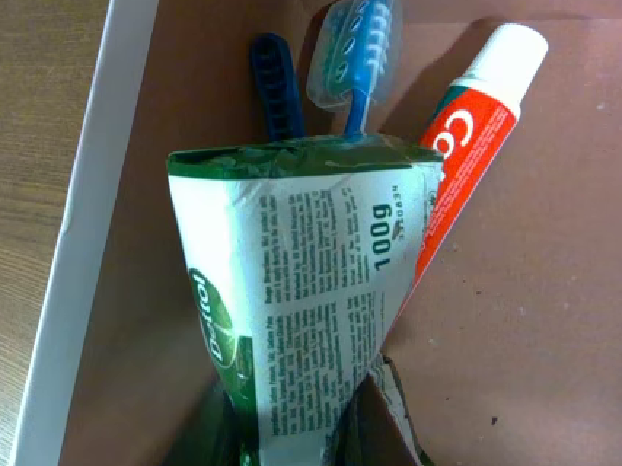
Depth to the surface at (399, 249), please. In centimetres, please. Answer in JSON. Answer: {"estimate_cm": 7.5}
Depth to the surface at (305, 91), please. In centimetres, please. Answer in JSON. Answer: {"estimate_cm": 17.1}
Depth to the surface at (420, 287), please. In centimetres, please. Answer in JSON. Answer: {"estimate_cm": 15.6}
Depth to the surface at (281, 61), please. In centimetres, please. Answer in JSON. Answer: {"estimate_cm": 14.6}
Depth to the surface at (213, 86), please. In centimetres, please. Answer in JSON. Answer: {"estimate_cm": 13.0}
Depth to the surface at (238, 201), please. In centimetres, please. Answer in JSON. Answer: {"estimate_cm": 6.3}
